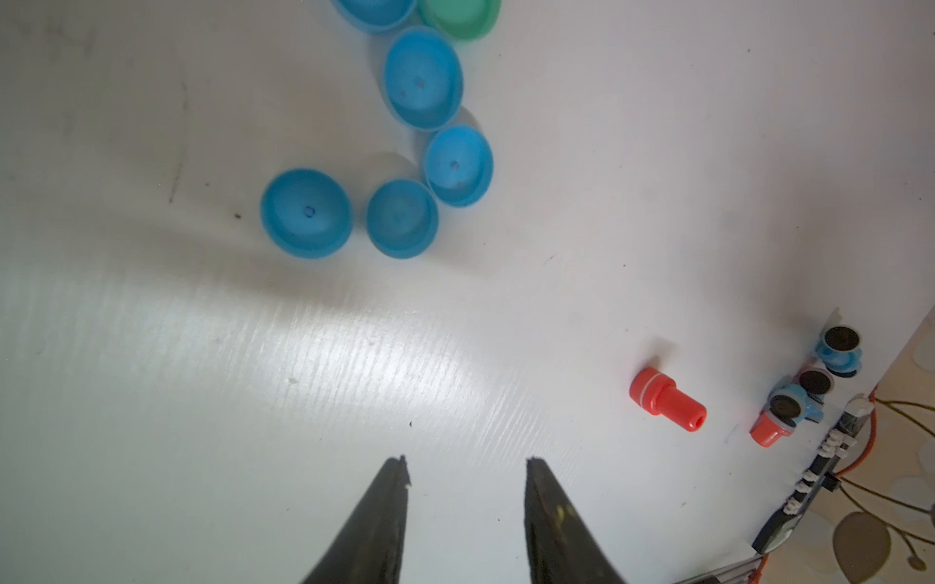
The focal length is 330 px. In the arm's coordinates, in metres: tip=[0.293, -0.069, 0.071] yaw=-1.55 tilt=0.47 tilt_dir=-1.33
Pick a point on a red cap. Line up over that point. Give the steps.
Red cap: at (654, 392)
Where the gripper would land: (407, 367)
Error right in the picture ≈ 0.157 m
Error up in the picture ≈ -0.054 m
Picture right, in the arm's axes = (cos(yaw), sin(yaw)) = (cos(-1.55), sin(-1.55)) = (0.021, -1.000)
Picture up, in the arm's axes = (-sin(yaw), cos(yaw)) = (1.000, 0.021)
Move = error right · picture right + error up · picture up = 0.157 · (0.021, -1.000) + (-0.054) · (1.000, 0.021) = (-0.051, -0.158) m
New position = tip + move = (0.293, -0.069) + (-0.051, -0.158) = (0.242, -0.227) m
Distance to move = √((-0.051)² + (-0.158)²) = 0.166 m
Lined up already (within 0.02 m)? 0.166 ≥ 0.02, so no
